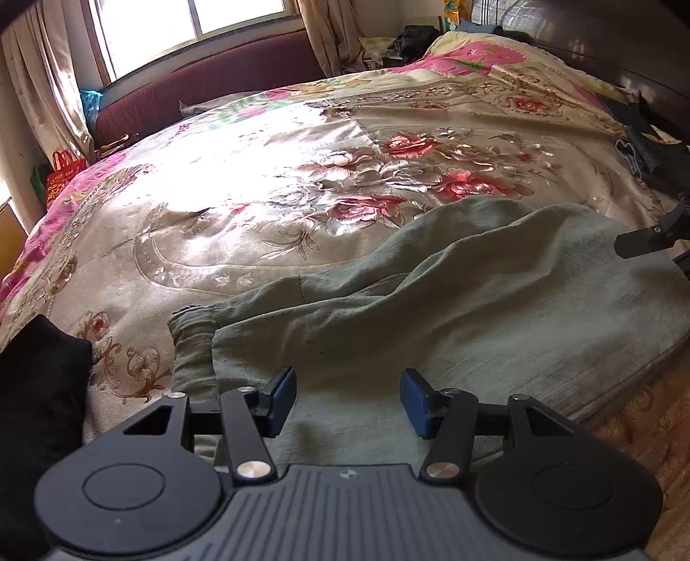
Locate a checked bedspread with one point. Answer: No checked bedspread in this image.
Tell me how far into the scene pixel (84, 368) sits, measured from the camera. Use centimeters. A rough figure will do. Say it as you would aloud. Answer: Twenty-three centimetres.
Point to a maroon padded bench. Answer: (207, 86)
